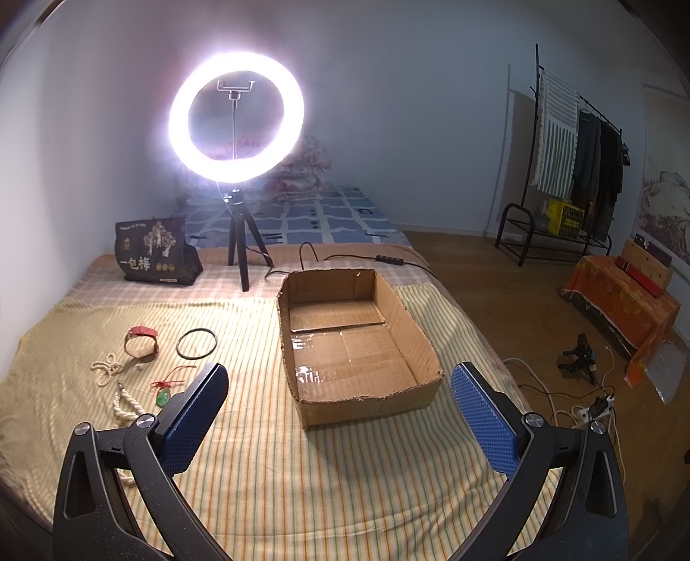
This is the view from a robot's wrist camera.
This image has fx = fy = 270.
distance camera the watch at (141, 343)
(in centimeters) Approx. 34.9 cm
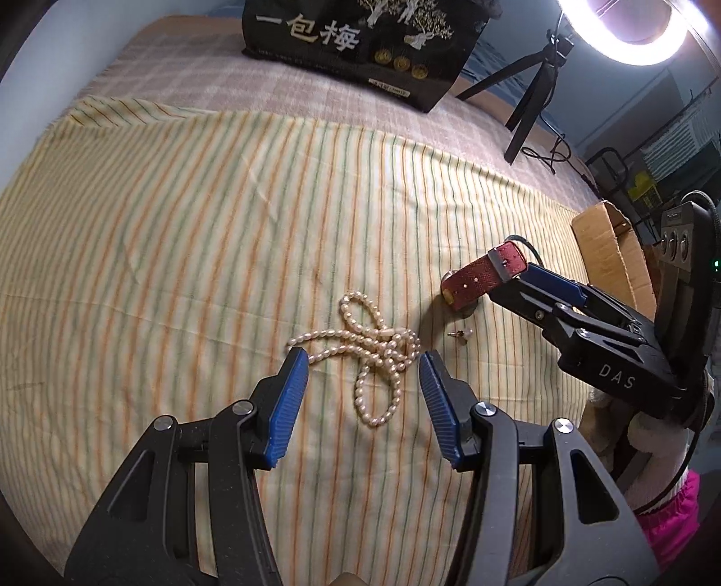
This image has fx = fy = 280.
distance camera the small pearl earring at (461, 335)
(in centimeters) Approx. 17.0 cm
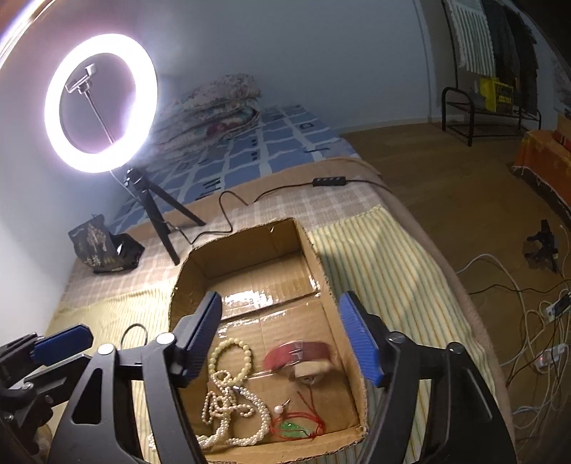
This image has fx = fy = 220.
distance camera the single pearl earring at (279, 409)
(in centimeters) Approx. 16.4 cm
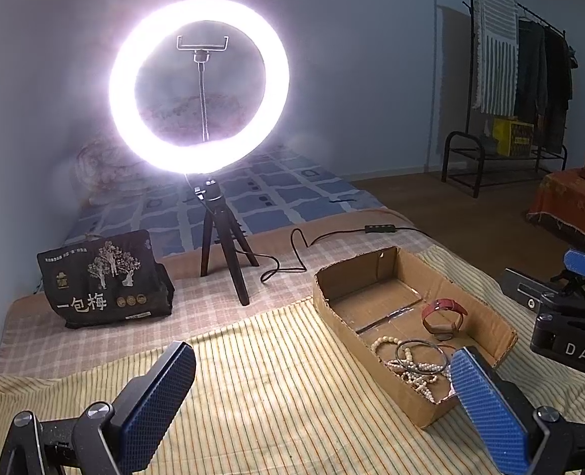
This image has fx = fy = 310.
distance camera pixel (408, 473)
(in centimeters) Approx. 22.8 cm
